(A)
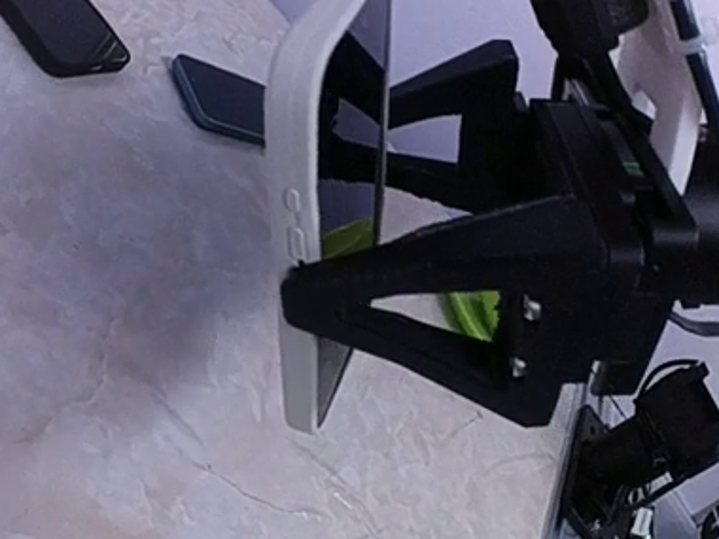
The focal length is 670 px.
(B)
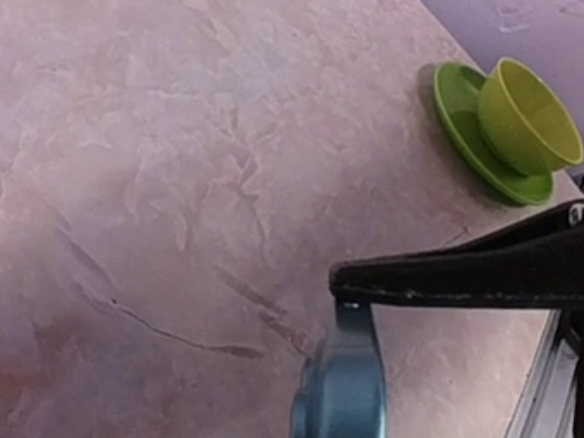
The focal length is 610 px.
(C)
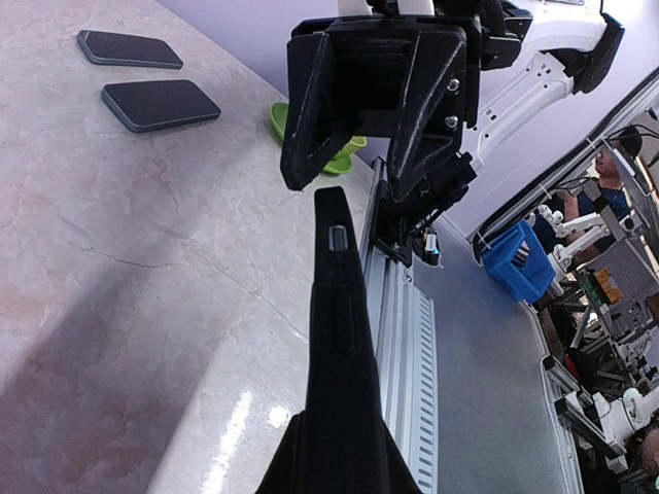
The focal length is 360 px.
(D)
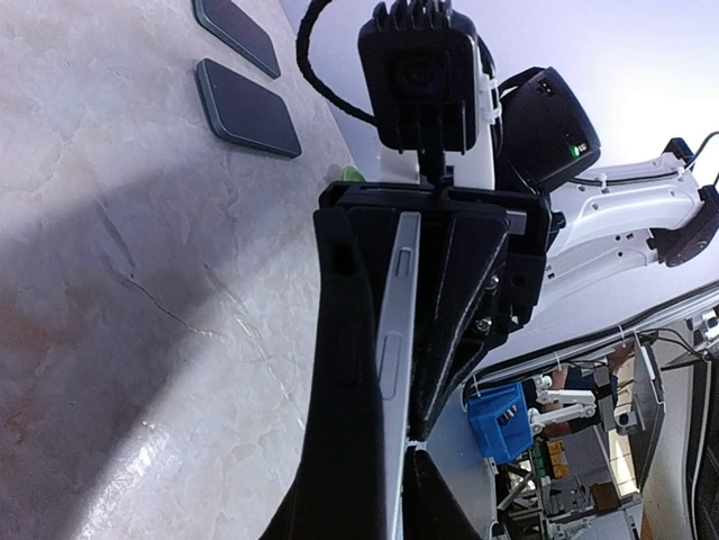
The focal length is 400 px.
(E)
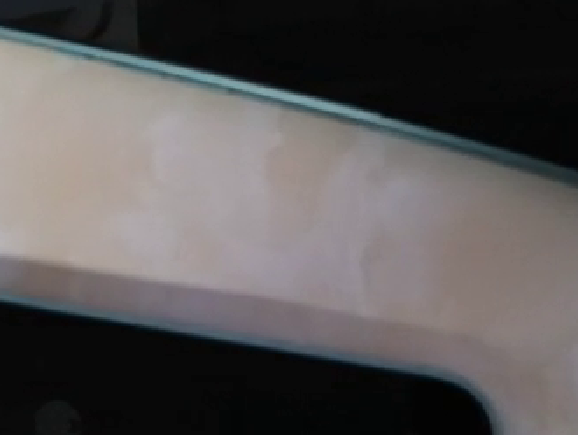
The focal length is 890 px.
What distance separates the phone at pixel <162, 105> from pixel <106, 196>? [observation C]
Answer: Somewhere around 14.7 cm.
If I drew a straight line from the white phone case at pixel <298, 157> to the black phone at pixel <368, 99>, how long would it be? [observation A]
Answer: It comes to 7.0 cm.
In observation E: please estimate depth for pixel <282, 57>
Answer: The depth is 16.0 cm.
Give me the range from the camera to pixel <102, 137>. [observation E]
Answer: 17.3 cm or so.
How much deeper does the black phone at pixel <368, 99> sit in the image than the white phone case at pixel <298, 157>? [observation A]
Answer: The gap is 6.1 cm.
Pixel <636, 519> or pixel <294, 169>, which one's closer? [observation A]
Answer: Pixel <294, 169> is nearer.
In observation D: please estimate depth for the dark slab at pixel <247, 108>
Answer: Around 30.4 cm.
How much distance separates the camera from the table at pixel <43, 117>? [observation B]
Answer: Approximately 26.4 cm.
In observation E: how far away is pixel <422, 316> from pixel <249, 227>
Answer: ~3.5 cm
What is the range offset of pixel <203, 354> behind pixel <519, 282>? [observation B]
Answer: Looks like 15.0 cm.
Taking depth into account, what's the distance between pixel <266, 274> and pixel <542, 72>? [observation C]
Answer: It's about 43.6 cm.
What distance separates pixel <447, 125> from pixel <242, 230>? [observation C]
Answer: 20.7 cm
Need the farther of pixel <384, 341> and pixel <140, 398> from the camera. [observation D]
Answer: Looks like pixel <140, 398>.
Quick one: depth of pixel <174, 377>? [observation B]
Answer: 23.9 cm from the camera.
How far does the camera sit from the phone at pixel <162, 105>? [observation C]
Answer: Somewhere near 33.2 cm.
